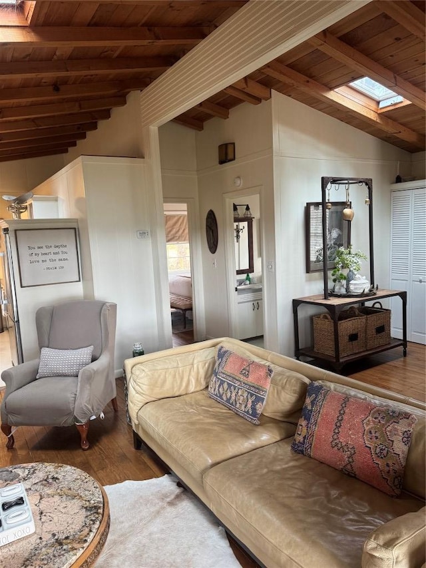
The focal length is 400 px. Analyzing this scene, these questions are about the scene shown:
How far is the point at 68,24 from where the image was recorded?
9.30ft

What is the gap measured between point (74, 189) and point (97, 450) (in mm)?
2730

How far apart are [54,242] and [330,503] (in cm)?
369

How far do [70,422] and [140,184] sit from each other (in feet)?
8.51

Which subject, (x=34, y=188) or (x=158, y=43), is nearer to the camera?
(x=158, y=43)

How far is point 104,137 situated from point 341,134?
298 centimetres

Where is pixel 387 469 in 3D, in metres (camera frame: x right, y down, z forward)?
(0.71, 0.76, 1.66)

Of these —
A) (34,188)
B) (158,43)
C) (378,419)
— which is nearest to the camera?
(378,419)

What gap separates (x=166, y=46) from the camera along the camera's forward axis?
140 inches

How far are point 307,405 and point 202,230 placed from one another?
387 centimetres

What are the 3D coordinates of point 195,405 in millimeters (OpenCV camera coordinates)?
(-115, 787, 2623)

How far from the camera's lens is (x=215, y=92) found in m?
3.23

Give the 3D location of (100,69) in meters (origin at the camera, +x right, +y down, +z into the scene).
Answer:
(-0.97, -1.85, 3.48)

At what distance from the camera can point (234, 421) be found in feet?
7.84

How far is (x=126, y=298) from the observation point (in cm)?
443

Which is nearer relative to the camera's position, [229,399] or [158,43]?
[229,399]

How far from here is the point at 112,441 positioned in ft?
10.1

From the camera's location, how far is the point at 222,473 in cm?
188

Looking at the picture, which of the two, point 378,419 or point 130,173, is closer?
point 378,419

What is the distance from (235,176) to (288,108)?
0.96m

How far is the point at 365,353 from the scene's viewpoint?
4.36 m

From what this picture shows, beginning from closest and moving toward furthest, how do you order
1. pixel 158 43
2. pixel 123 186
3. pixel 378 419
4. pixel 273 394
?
1. pixel 378 419
2. pixel 273 394
3. pixel 158 43
4. pixel 123 186

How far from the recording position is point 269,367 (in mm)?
2428
